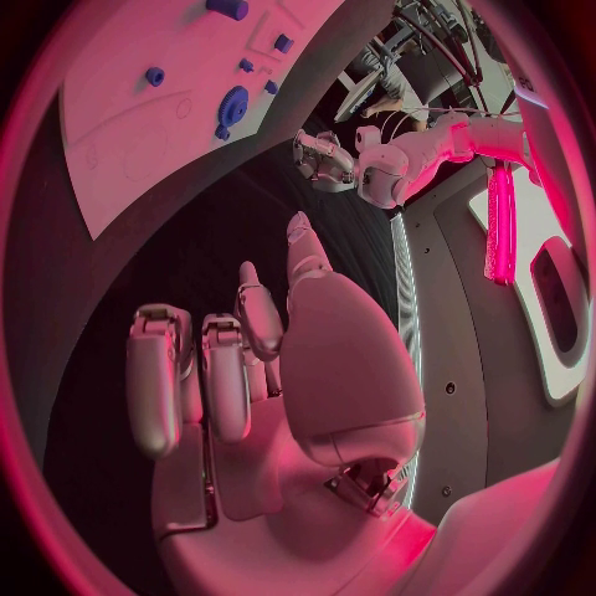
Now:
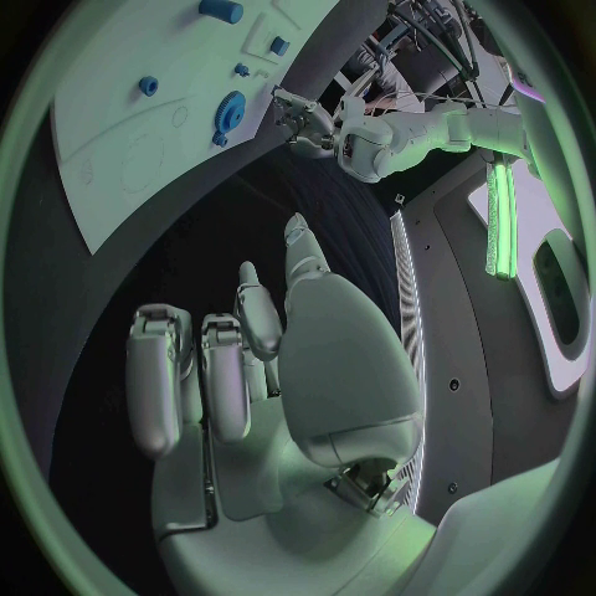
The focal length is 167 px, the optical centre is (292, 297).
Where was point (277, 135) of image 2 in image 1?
[280, 132]
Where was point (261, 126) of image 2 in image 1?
[263, 121]
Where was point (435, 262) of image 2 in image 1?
[434, 266]
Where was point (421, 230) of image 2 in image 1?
[421, 233]
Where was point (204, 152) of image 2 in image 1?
[206, 144]
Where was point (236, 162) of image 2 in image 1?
[238, 156]
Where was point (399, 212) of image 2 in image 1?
[399, 215]
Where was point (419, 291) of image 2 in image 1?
[417, 294]
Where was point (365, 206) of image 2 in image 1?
[366, 207]
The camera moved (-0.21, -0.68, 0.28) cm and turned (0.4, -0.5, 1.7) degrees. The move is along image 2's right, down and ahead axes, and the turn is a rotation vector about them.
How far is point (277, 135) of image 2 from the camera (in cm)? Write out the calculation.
Same point in image 1: (280, 132)
Lens distortion: small
Corrected for the turn = (280, 132) rotated by (-0.4, 0.5, -1.7) degrees = (277, 135)
Parallax in x = 277 − 277 = 0 px, too small to triangulate
Depth by eye ≈ 49.0 cm
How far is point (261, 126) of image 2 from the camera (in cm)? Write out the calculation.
Same point in image 1: (263, 121)
Lens distortion: too large to triangulate
Depth by eye ≈ 34.2 cm
